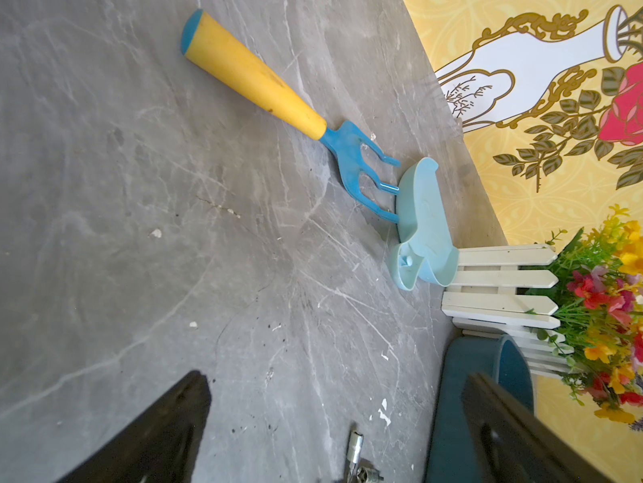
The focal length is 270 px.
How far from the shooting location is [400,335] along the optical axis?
28.6 centimetres

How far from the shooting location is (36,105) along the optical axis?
11.9 cm

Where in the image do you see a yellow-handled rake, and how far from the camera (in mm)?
(256,80), 169 mm

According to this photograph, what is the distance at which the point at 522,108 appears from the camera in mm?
427

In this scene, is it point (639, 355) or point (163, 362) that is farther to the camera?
point (639, 355)

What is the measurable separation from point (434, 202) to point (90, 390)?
0.363m

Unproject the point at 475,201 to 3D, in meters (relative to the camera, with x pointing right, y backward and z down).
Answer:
(0.286, -0.485, -0.070)

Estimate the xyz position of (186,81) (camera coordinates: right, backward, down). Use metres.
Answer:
(-0.080, -0.161, -0.089)

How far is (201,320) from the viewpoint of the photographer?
156mm

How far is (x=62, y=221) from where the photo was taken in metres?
0.122

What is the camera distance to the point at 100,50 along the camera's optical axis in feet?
0.442

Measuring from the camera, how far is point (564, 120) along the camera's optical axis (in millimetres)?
415

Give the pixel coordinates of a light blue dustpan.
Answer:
(424, 222)

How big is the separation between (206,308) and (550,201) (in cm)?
65.8

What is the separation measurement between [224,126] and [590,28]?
0.477m

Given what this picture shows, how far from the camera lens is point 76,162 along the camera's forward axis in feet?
0.414

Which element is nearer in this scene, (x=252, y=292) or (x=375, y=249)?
(x=252, y=292)

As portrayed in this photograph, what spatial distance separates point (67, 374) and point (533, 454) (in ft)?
0.550

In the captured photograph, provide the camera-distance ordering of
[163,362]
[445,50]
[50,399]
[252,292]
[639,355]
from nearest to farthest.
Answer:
[50,399] < [163,362] < [252,292] < [639,355] < [445,50]
